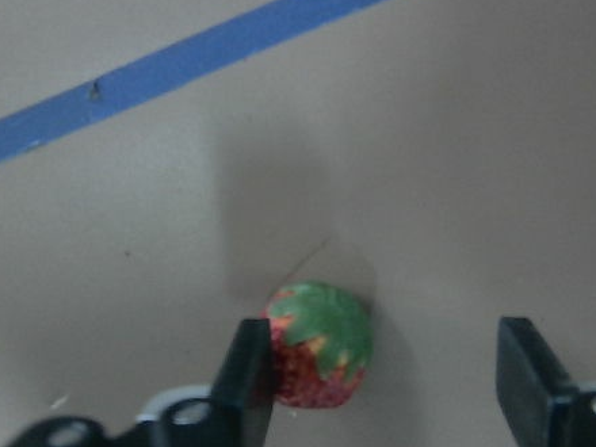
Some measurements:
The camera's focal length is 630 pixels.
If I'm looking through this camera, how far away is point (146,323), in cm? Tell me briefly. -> Point (146,323) appears at a camera distance of 17.9 cm.
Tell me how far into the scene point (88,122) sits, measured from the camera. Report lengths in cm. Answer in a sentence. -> From the viewpoint of this photo, point (88,122) is 16.3 cm away.
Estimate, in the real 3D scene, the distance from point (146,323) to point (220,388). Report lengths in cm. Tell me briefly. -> Point (146,323) and point (220,388) sit about 6.7 cm from each other.
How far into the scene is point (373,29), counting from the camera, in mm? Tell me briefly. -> Point (373,29) has a depth from the camera of 154 mm.
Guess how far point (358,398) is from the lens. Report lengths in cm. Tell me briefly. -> The range from the camera to point (358,398) is 18.5 cm.
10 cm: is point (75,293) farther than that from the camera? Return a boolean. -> True
